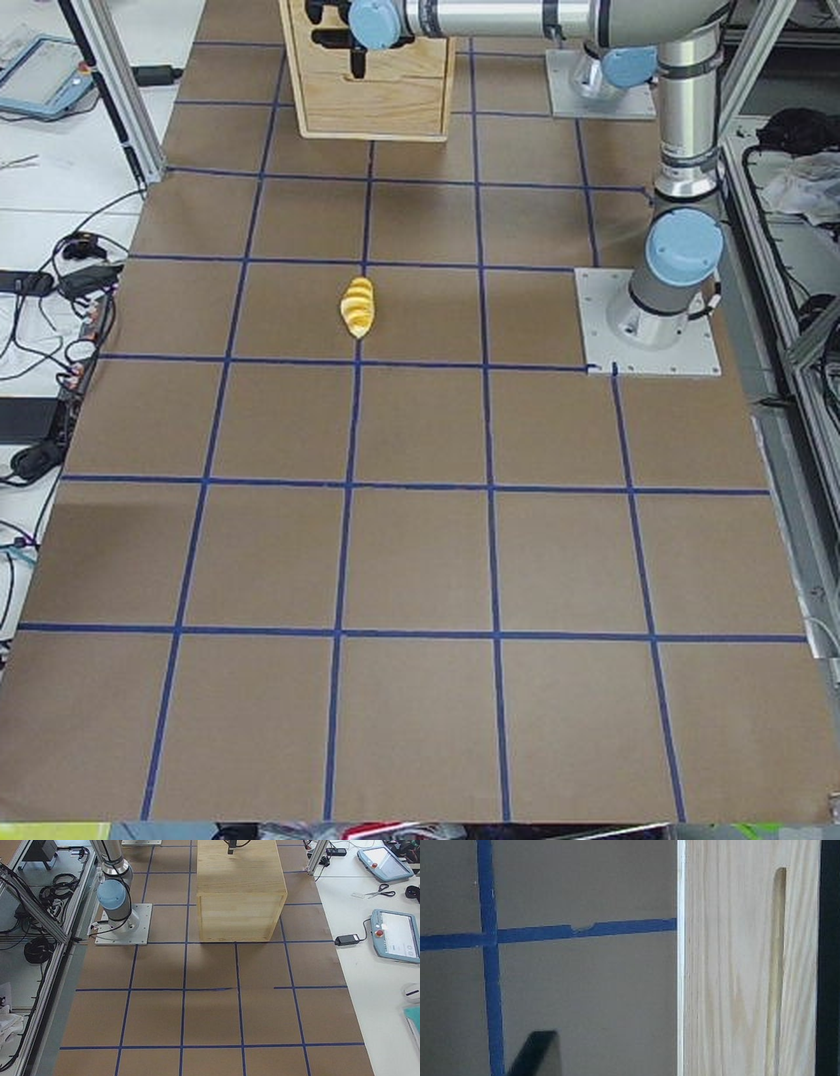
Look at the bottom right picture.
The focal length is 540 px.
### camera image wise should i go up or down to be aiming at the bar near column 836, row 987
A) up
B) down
A)

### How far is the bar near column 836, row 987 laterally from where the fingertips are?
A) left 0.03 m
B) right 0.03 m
B)

